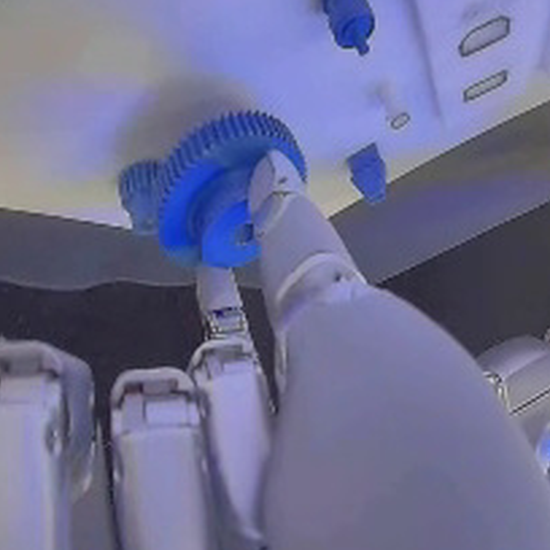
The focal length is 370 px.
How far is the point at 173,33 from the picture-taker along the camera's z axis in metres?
0.10

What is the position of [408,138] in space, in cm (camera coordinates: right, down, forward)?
(8.0, -6.9, 21.0)

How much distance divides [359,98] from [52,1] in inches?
5.11

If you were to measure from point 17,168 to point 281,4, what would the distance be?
0.11 m

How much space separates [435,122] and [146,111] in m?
0.16

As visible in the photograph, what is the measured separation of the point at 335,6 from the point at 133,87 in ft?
0.23

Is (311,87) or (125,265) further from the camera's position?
(125,265)

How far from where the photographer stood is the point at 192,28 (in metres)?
0.10

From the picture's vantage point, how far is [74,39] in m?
0.09

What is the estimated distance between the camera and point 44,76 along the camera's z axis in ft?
0.31

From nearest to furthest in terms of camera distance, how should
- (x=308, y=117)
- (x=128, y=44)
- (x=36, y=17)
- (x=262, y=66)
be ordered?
(x=36, y=17), (x=128, y=44), (x=262, y=66), (x=308, y=117)

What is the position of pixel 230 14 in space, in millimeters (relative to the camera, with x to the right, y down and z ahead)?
(-15, -65, 105)

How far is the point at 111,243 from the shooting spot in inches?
8.06

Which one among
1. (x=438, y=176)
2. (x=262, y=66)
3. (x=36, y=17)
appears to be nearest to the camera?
(x=36, y=17)

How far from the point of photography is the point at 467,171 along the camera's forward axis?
289 millimetres

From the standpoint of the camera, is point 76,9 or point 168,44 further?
point 168,44

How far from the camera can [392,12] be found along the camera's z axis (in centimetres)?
11.8

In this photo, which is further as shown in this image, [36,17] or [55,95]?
[55,95]

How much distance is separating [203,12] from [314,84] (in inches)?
2.34

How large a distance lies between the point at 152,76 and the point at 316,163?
11.2 centimetres

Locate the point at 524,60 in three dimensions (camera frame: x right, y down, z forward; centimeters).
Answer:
(12.1, -9.1, 14.5)

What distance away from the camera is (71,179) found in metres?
0.14

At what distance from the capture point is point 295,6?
108mm
